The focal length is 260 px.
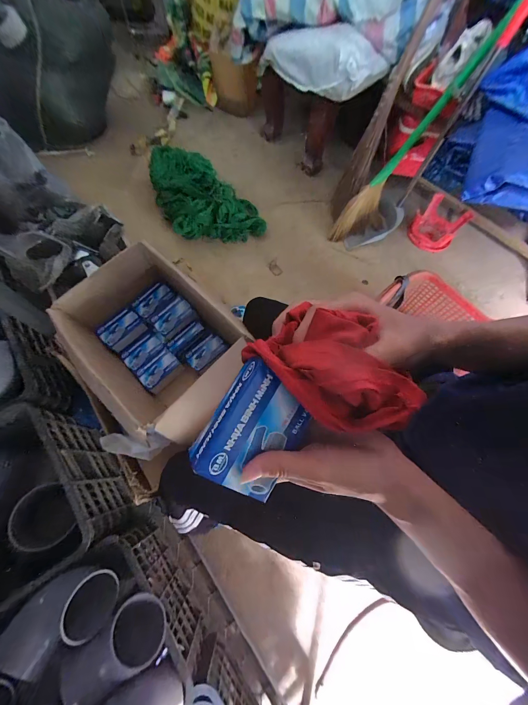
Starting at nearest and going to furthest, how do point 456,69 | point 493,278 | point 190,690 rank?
1. point 190,690
2. point 456,69
3. point 493,278

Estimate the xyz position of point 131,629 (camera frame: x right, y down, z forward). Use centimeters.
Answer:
(-23.4, 48.8, 46.4)

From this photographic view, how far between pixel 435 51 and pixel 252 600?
6.936 ft

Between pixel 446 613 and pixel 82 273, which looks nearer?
pixel 446 613

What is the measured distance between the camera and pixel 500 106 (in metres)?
0.84

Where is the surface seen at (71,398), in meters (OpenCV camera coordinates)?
(-0.536, 0.129, 0.732)

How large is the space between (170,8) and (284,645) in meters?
3.04

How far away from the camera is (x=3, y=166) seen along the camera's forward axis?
1014mm

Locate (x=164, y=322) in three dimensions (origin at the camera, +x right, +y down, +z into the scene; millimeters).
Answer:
(-242, -72, 639)

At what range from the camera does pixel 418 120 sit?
3.471 feet

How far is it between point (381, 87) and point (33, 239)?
5.019 feet

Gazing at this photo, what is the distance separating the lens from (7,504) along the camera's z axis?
0.55m

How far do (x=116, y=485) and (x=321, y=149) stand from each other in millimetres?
1670

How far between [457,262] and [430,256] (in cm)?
12.4

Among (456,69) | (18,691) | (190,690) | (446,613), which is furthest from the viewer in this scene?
(456,69)

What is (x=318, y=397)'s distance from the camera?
0.18 meters

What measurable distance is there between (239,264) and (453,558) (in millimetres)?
1173

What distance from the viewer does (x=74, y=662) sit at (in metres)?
0.43

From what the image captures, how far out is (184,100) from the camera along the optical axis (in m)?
1.54

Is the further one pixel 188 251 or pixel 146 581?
pixel 188 251

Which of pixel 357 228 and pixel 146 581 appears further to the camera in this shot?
pixel 357 228

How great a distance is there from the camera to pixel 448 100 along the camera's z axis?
928mm

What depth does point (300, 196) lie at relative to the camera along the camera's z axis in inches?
54.21
